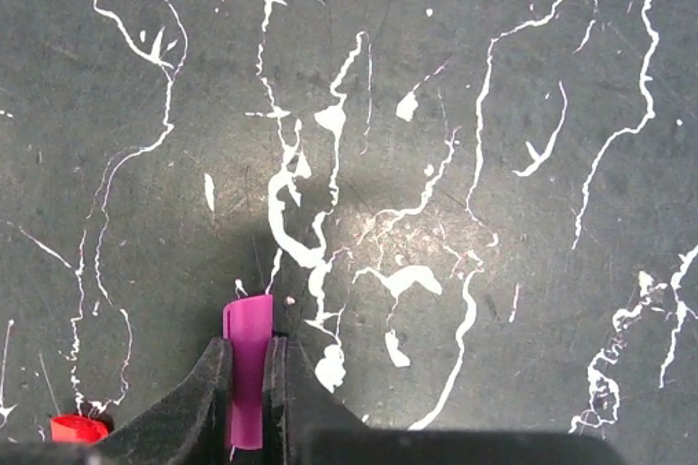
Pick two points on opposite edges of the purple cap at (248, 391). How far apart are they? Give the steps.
True size ≈ 4.1 cm
Edge pixels: (248, 297), (248, 450)
Size in the image = 450 - 297 = 153 px
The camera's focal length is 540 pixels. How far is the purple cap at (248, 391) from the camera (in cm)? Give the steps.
Depth = focal length * true size / size in the image = 540 * 4.1 / 153 = 14.5 cm
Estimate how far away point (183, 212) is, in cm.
15.2
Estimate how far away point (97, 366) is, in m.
0.16
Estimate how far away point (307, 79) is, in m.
0.15
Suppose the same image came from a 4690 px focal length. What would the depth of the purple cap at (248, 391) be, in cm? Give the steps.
Depth = focal length * true size / size in the image = 4690 * 4.1 / 153 = 125.7 cm
